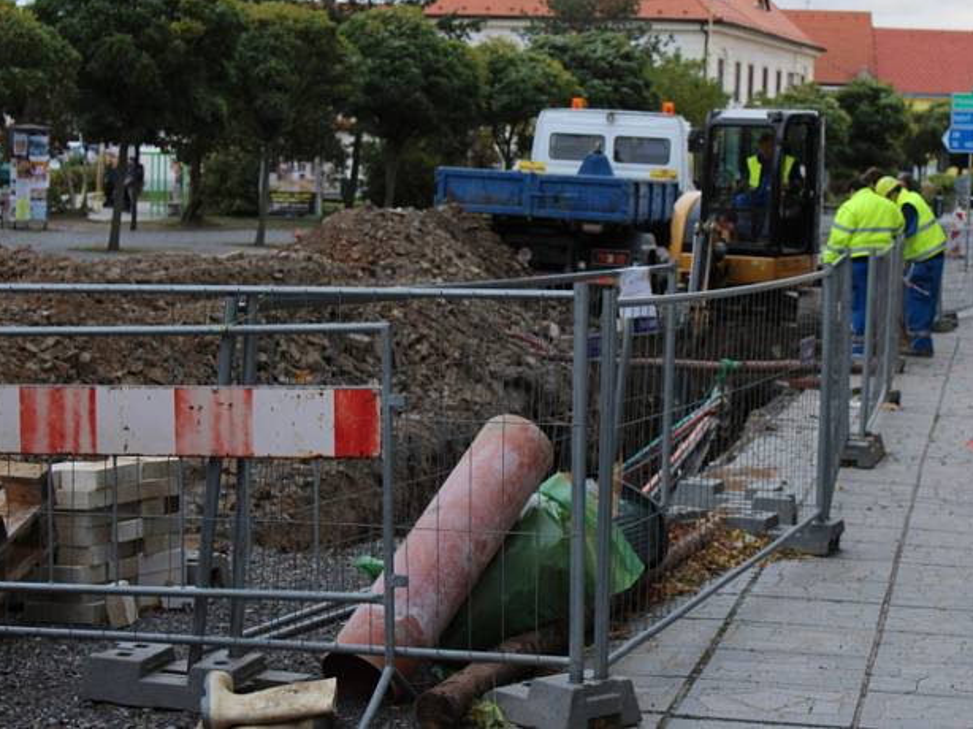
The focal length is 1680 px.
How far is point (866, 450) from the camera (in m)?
11.01
